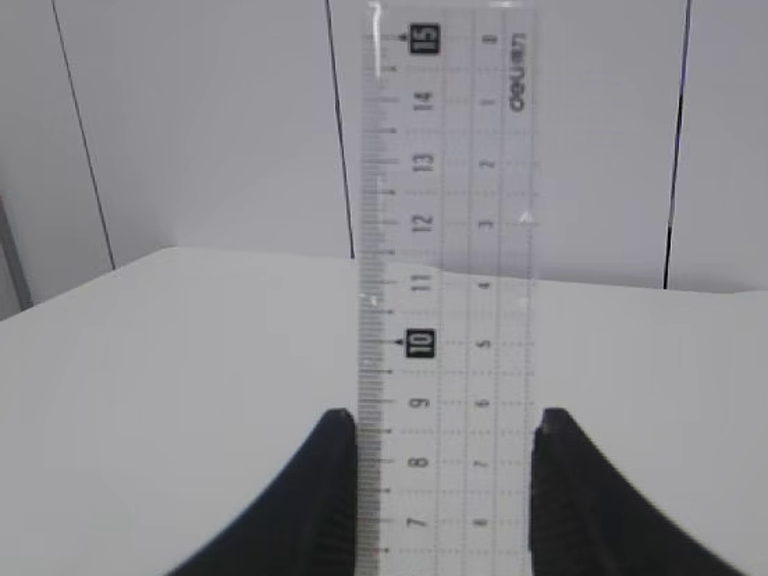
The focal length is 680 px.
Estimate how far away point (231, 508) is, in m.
0.461
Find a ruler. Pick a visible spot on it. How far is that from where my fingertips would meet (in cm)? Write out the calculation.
Where the fingertips would meet: at (441, 428), depth ≈ 12.1 cm
Ruler: at (447, 220), depth ≈ 11.4 cm
Ahead = object depth - fingertip depth = 11.4 - 12.1 = -0.7 cm
Right of the fingertips ≈ 0.1 cm
Down from the fingertips ≈ -3.6 cm
Straight-line distance = √(ahead² + right² + down²) = √((-0.7)² + 0.1² + (-3.6)²) = 3.7 cm
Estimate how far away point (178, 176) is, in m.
0.972
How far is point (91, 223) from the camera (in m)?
1.058
